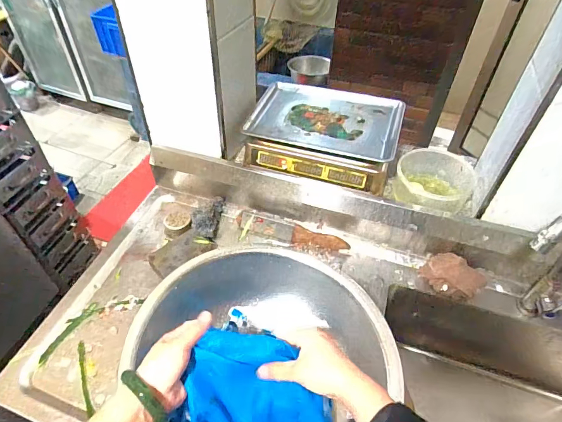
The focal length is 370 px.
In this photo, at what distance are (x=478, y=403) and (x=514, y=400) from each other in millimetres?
81

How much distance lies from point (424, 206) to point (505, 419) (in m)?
0.517

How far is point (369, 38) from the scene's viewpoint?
1562mm

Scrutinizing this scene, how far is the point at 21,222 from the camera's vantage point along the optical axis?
1295 mm

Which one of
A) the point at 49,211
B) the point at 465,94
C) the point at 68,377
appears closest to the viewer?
the point at 68,377

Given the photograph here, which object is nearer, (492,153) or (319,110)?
(492,153)

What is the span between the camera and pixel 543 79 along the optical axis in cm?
60.9

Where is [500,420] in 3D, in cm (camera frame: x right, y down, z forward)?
(48.9, 46.8, 84.9)

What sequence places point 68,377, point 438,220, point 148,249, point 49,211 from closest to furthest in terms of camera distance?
point 68,377
point 438,220
point 148,249
point 49,211

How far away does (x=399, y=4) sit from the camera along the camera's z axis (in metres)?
1.448

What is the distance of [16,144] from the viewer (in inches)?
47.59

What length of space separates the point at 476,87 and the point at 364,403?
195.9 cm

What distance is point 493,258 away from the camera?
760 millimetres

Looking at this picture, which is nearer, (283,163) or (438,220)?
(438,220)

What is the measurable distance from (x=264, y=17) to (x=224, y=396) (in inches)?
99.63

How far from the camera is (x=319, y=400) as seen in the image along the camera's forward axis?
1.610 ft

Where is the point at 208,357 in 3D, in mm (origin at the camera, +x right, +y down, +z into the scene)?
(-90, 179, 447)

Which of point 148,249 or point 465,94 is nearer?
point 148,249

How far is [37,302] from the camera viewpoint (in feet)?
4.315

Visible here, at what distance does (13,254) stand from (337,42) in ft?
4.901

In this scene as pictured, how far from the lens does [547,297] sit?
70.2 cm

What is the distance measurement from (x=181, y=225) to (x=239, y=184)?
166 mm

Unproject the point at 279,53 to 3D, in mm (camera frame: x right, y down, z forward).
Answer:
(-14, -1026, 2397)
